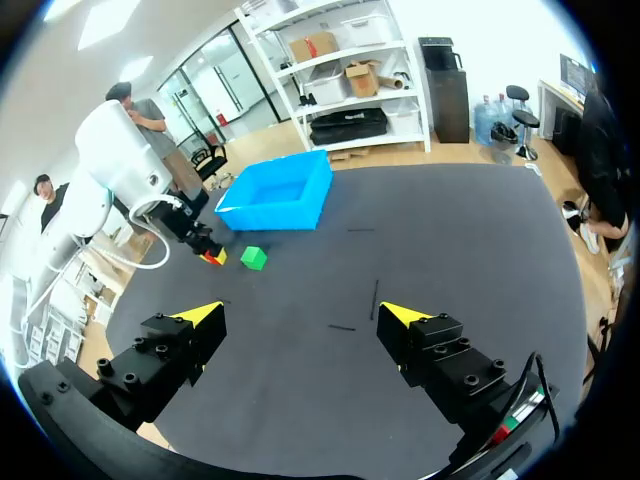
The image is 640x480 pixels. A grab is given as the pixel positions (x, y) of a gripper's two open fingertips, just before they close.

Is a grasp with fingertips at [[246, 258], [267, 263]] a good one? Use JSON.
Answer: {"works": true}

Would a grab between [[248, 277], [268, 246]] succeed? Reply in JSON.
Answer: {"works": true}

